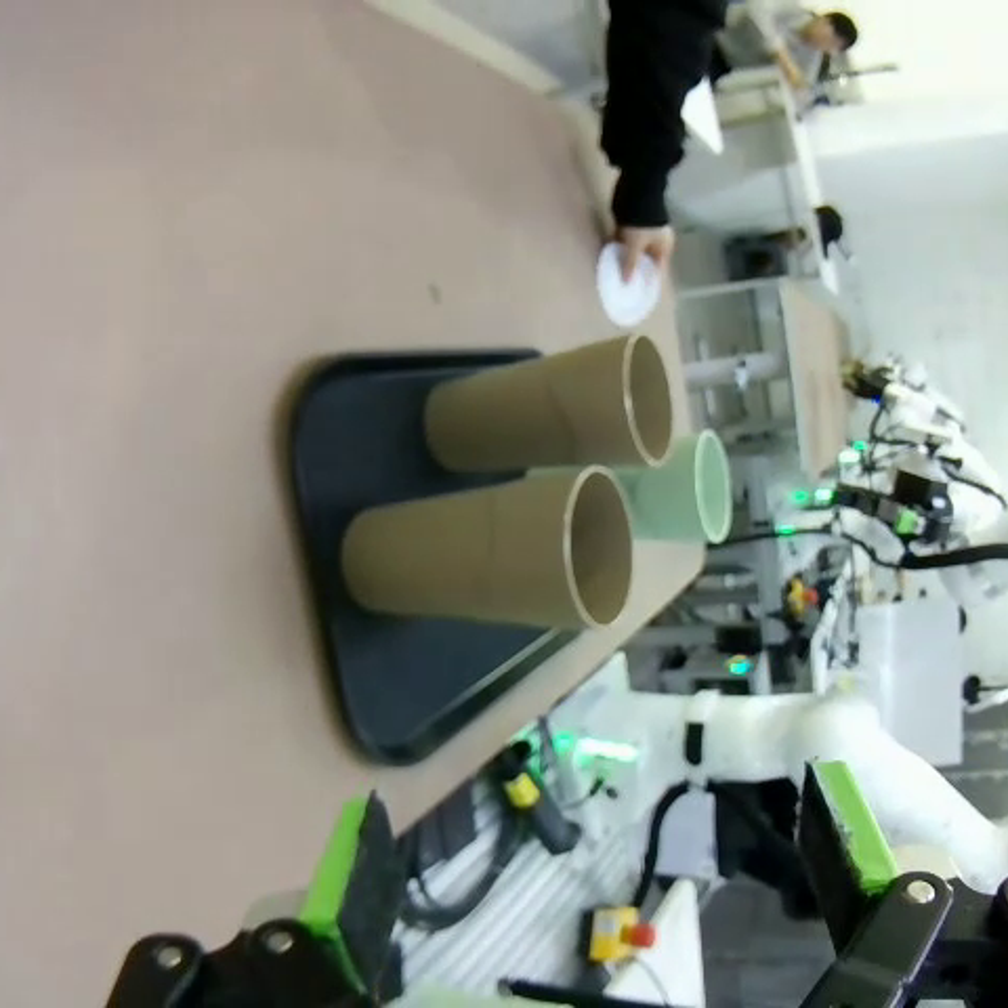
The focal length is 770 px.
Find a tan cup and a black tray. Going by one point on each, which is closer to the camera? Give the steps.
Tan cup: pixel (532, 551), depth: about 37.0 cm
Black tray: pixel (414, 681), depth: about 50.2 cm
Comparison: 37.0 < 50.2
Answer: tan cup
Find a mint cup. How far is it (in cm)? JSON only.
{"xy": [681, 494], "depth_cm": 55.5}
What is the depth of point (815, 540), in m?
2.30
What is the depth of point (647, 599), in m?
0.88
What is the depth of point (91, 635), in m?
0.30
